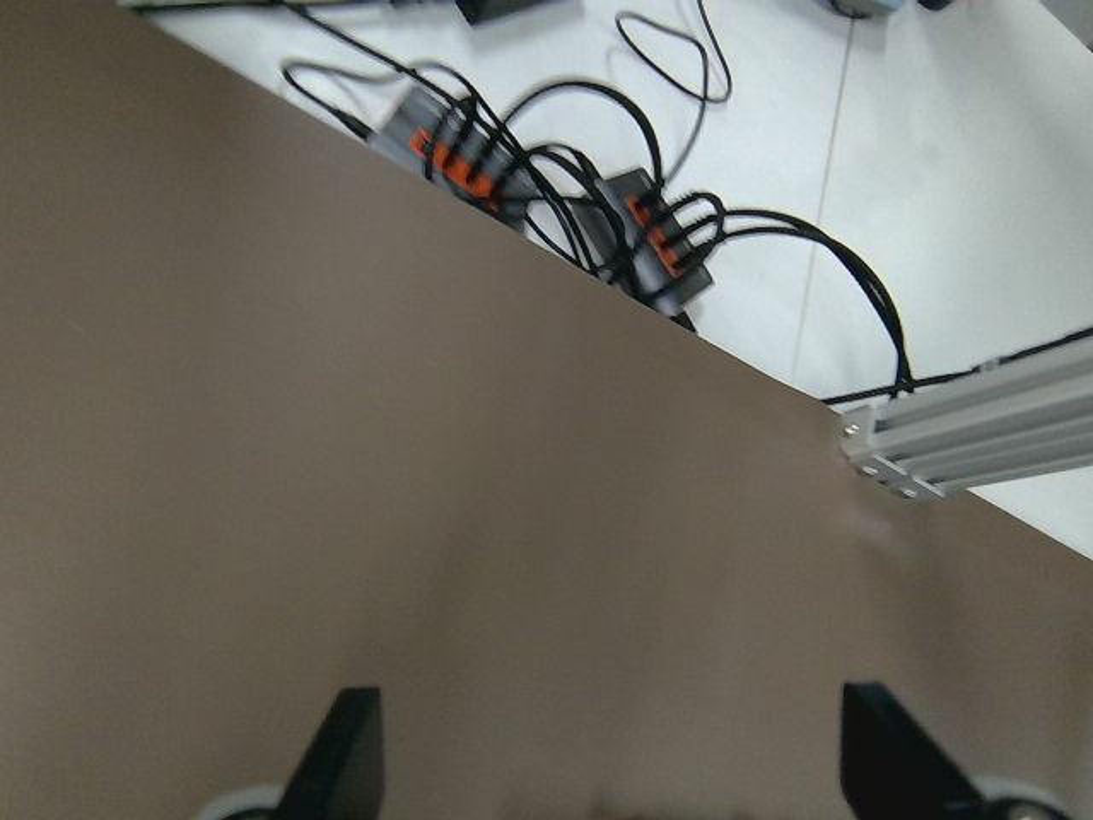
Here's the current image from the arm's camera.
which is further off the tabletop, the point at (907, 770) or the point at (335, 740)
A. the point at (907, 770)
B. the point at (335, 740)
A. the point at (907, 770)
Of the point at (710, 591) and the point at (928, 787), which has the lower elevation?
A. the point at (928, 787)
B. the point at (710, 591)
B. the point at (710, 591)
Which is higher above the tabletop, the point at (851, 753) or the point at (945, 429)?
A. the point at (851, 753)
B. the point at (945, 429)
A. the point at (851, 753)
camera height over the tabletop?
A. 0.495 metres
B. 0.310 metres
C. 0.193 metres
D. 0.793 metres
B. 0.310 metres
